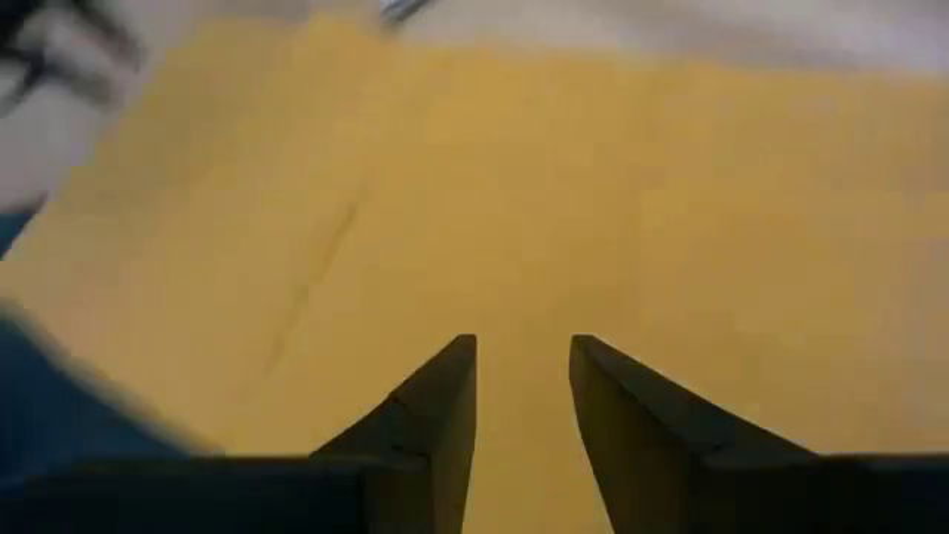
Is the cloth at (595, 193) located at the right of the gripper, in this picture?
Yes.

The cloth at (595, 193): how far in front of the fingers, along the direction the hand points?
Approx. 100 mm.

